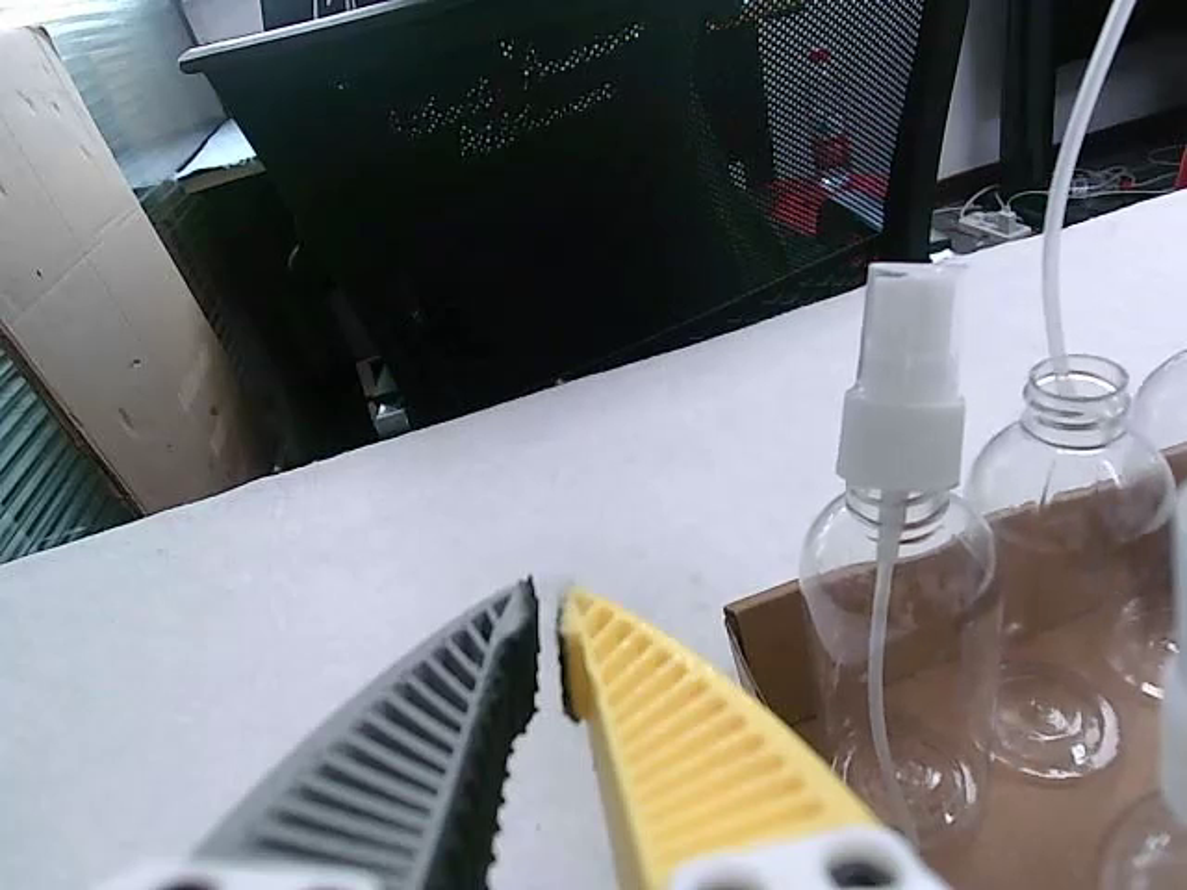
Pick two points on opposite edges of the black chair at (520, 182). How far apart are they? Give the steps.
Physical size ≈ 45.2 cm
Endpoints: (299, 239), (924, 78)
Size in the image = √((924 − 299)² + (239 − 78)²) = 645 px
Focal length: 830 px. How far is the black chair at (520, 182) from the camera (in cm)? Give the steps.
Depth = focal length × physical size ÷ size in the image = 830 × 45.2 ÷ 645 = 58.2 cm
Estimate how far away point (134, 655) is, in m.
0.374
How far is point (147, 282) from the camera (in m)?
1.266
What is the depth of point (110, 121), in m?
1.432
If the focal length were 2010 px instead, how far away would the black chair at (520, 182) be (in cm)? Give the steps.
Depth = focal length × physical size ÷ size in the image = 2010 × 45.2 ÷ 645 = 140.9 cm
